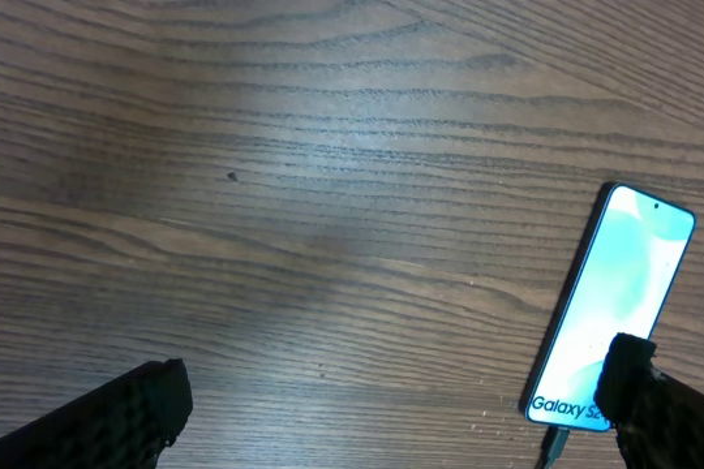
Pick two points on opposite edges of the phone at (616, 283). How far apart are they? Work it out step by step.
Actual size ≈ 15.5 cm
Edges: (560, 425), (652, 195)
Size in the image = sqrt((652 - 560)^2 + (425 - 195)^2) = 248 px
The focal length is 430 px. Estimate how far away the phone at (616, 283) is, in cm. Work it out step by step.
Depth = focal length * actual size / size in the image = 430 * 15.5 / 248 = 26.9 cm
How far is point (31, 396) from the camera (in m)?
0.19
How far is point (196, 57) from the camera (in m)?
0.18
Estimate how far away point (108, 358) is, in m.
0.19
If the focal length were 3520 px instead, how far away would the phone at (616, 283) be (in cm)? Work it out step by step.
Depth = focal length * actual size / size in the image = 3520 * 15.5 / 248 = 220.0 cm
